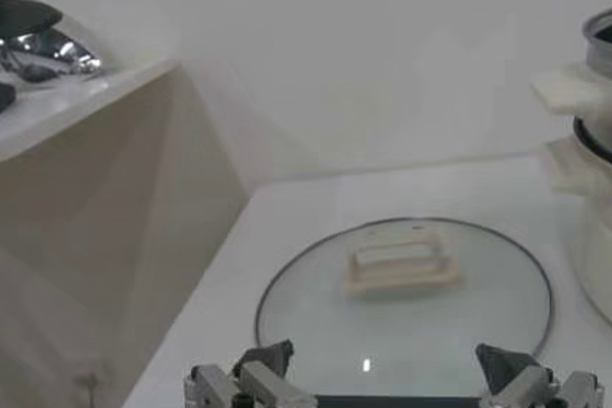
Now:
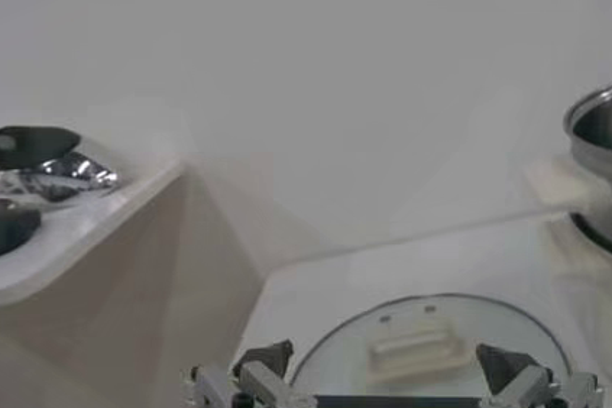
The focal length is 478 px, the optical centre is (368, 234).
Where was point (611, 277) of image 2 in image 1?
[609, 194]
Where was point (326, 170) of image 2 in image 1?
[323, 82]
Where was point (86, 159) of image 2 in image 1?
[68, 40]
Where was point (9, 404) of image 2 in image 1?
out of view
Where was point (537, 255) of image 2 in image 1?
[530, 190]
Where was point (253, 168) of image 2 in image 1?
[247, 73]
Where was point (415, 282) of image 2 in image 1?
[404, 206]
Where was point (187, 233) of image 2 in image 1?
[172, 137]
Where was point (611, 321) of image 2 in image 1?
[601, 245]
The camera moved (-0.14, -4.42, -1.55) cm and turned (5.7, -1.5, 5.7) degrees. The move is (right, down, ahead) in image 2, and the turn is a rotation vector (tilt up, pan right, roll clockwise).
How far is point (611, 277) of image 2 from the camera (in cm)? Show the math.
Match in image 1: (609, 194)
Lens distortion: small
With the camera's turn undone = (609, 194) rotated by (-5.7, 1.5, -5.7) degrees = (621, 217)
Parallax in y = 217 − 277 = -60 px
Pixels from centre = 217 − 234 = -17 px
Depth = (focal length × move down − pixels from centre × move ahead) / parallax = (478 × (-4.42) − (-17) × (-1.55)) / (-60) = (-2112.76 − 26.35) / (-60) = -2139.11 / (-60) = 35.7 cm
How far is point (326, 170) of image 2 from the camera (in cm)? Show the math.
Match in image 1: (323, 82)
Lens distortion: small
With the camera's turn undone = (323, 82) rotated by (-5.7, 1.5, -5.7) degrees = (324, 138)
Parallax in y = 138 − 170 = -32 px
Pixels from centre = 138 − 234 = -96 px
Depth = (focal length × move down − pixels from centre × move ahead) / parallax = (478 × (-4.42) − (-96) × (-1.55)) / (-32) = (-2112.76 − 148.8) / (-32) = -2261.56 / (-32) = 70.7 cm
